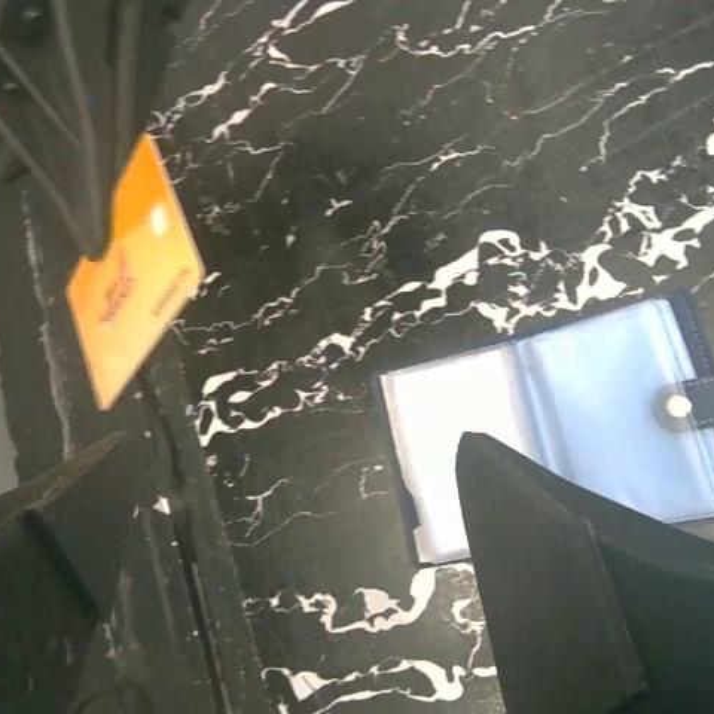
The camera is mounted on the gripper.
1. Does dragging the orange card at pixel (131, 289) leftward take it away from the middle of the image? Answer in JSON.
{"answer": "yes"}
2. If the card holder at pixel (600, 393) were slid sideways to the farther side edge of the photo, which edge would it reach, left or right? Answer in JSON.
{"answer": "left"}
3. Which side of the orange card at pixel (131, 289) do I put my fingers on to slide it closer to the gripper, right or left, in the camera view? Answer in JSON.
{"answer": "left"}
4. Gust hitting the card holder at pixel (600, 393) on its centre-facing side: would it move right or left in the photo? Answer in JSON.
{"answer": "right"}
